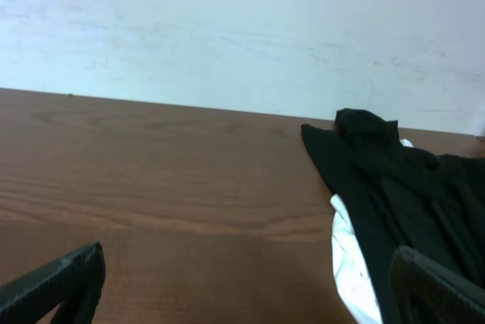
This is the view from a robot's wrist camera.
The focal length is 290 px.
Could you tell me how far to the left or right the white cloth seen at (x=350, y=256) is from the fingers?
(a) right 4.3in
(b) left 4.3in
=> a
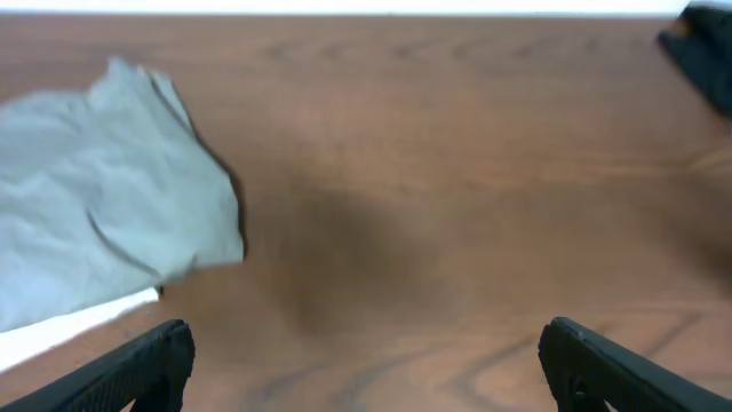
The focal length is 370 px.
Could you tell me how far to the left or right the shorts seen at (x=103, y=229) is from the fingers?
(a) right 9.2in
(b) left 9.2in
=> b
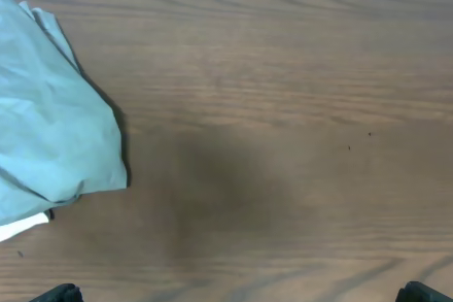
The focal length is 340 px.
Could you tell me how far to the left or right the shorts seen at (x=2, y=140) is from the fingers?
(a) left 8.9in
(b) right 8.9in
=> a
